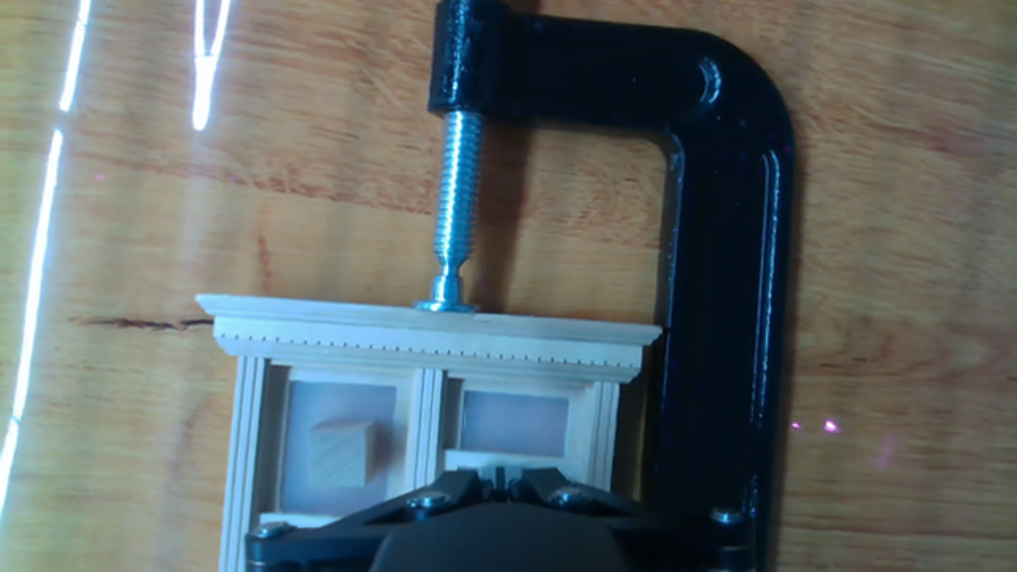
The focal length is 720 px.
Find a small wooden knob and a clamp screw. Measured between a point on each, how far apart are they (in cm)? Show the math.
Small wooden knob: pixel (342, 450), depth ~ 25.0 cm
Clamp screw: pixel (458, 207), depth ~ 25.0 cm
Gap across the image ~ 9.4 cm
Depth gap = 25.0 - 25.0 = 0.0 cm
Distance = sqrt(gap across the image**2 + depth gap**2) = sqrt(9.4**2 + 0.0**2) = 9.4 cm
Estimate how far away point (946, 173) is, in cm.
27.7
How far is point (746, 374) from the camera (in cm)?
26.4
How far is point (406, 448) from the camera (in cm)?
26.6
